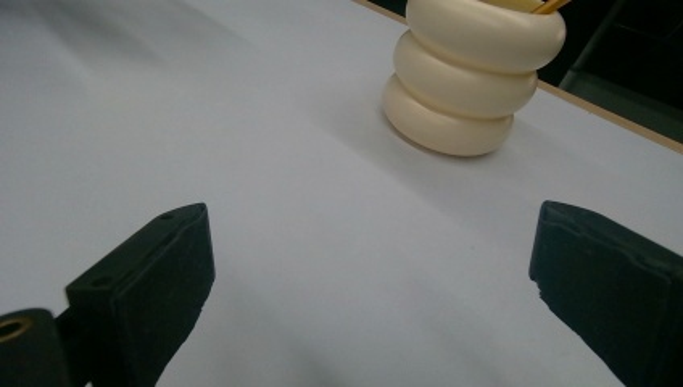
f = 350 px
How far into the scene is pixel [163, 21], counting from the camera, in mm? 335mm
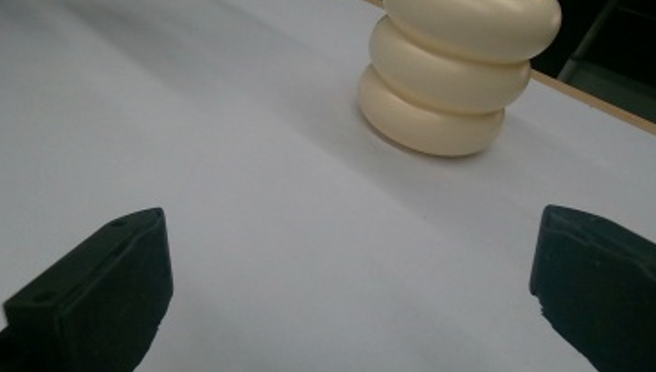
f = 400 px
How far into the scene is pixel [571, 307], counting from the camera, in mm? 82mm
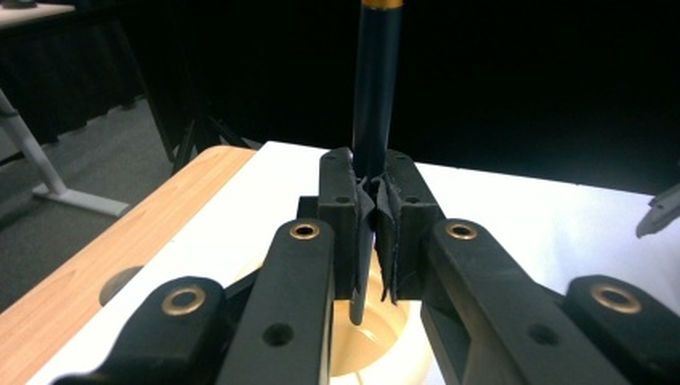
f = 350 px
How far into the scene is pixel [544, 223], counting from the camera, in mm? 344mm
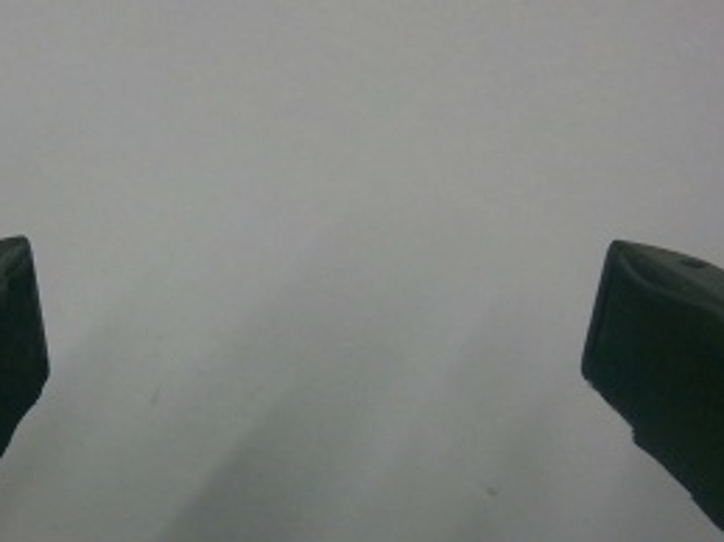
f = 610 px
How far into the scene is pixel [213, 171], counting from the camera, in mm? 176mm
